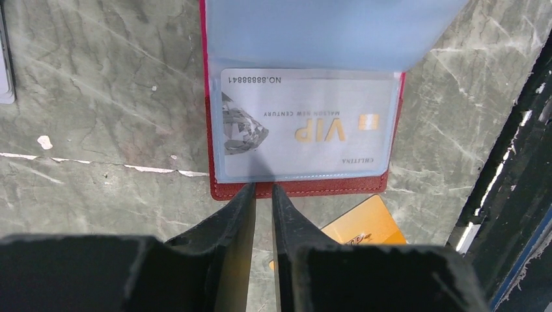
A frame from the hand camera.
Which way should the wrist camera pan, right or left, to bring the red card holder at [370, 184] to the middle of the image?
right

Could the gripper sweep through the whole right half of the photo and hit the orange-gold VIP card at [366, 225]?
yes

